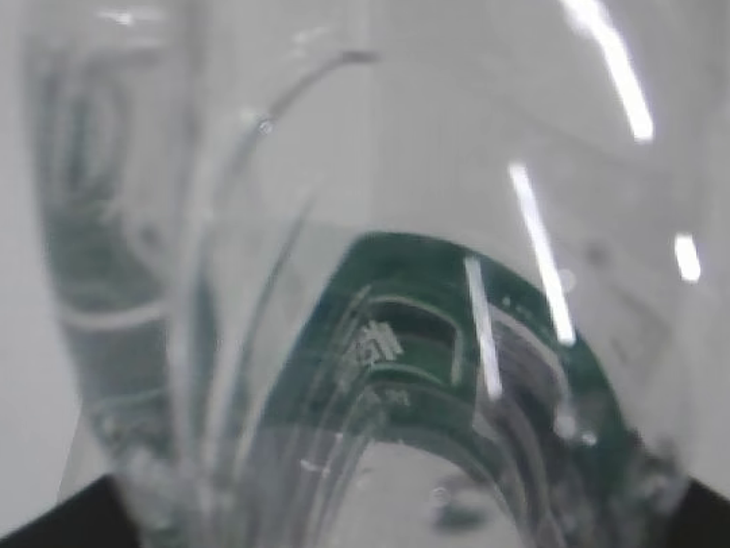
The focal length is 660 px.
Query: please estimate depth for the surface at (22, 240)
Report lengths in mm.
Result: Looks like 413 mm.
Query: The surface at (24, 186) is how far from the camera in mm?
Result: It's 408 mm away.
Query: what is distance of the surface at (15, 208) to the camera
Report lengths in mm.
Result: Maybe 402 mm.
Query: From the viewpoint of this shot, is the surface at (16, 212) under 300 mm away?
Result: no
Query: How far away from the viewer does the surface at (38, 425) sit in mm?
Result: 456 mm.
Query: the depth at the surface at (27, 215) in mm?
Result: Maybe 413 mm.
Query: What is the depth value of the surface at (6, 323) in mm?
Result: 409 mm or so.
